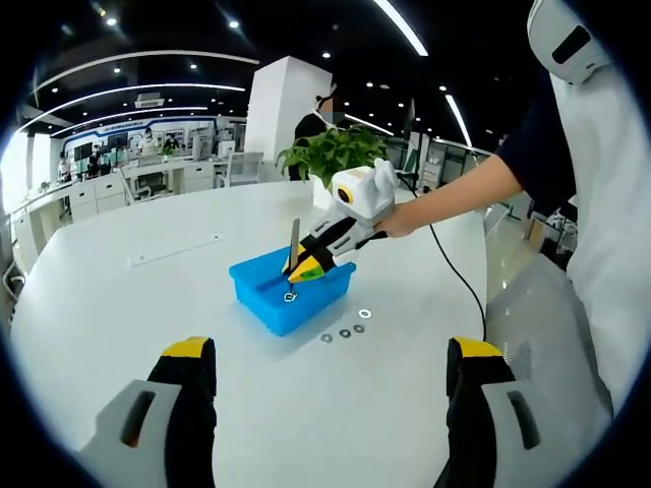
- the surface at (x=252, y=132) distance from viewpoint (inches): 126.1
- depth margin the surface at (x=337, y=205) over the container seen at (x=265, y=304) (inches): 3.3
- the plant seen at (x=332, y=153) camera depth (inches): 25.2
- the plant seen at (x=332, y=153) to the container seen at (x=265, y=304) straight line (inches): 21.6
- camera-to-surface at (x=343, y=416) distance (inches): 6.4
- depth offset the surface at (x=281, y=96) relative to the surface at (x=470, y=275) (inches): 84.6
- camera-to-surface at (x=301, y=96) distance (inches): 112.1
- the surface at (x=295, y=88) z distance from camera (inches): 106.8
